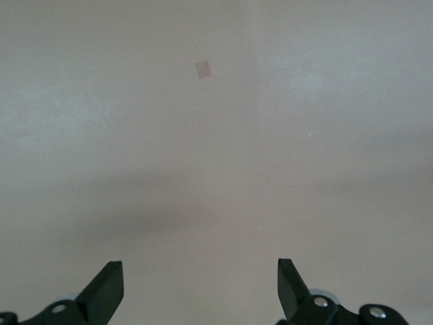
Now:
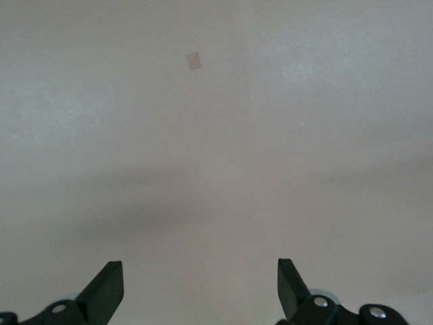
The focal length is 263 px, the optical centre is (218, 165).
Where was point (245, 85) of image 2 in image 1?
[254, 94]
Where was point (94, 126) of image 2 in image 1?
[101, 132]
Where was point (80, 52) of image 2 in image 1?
[89, 58]
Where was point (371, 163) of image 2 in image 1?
[378, 175]
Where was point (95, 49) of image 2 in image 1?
[105, 55]
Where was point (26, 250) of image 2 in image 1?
[27, 255]
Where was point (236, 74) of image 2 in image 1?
[245, 83]
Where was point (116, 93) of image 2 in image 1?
[124, 99]
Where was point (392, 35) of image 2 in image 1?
[400, 48]
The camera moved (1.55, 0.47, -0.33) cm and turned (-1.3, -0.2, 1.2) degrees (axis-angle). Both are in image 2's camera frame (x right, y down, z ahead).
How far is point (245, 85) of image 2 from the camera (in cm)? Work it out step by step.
Match in image 1: (254, 94)
Lens distortion: small
With the camera's turn undone = (254, 94) rotated by (1.3, 0.2, -1.2) degrees = (254, 87)
Shift in x = 254 − 245 = 9 px, too small to triangulate
Estimated depth ≈ 51.2 cm
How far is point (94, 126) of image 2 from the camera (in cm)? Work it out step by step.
Match in image 1: (101, 132)
Lens distortion: small
With the camera's turn undone = (101, 132) rotated by (1.3, 0.2, -1.2) degrees = (101, 128)
Shift in x = 101 − 94 = 7 px, too small to triangulate
Estimated depth ≈ 52.8 cm
